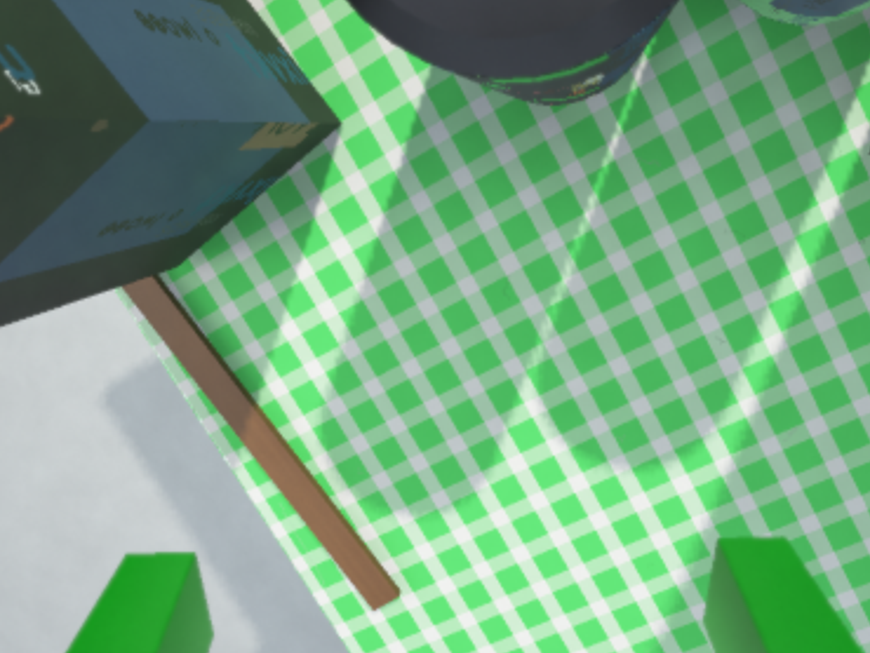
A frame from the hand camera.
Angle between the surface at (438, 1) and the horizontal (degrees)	0
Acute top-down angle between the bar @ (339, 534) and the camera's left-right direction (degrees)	54
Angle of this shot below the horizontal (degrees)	73
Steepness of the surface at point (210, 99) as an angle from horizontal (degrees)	90
